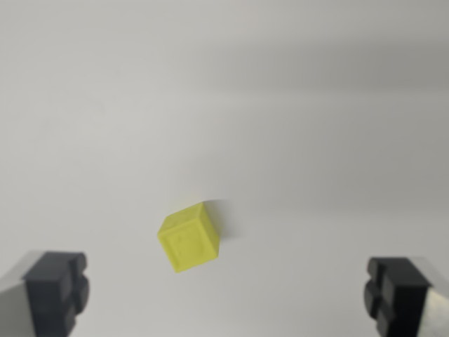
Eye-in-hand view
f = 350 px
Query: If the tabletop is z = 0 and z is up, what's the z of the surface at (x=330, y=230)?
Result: 0.0 cm
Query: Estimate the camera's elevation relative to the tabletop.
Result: 43.0 cm
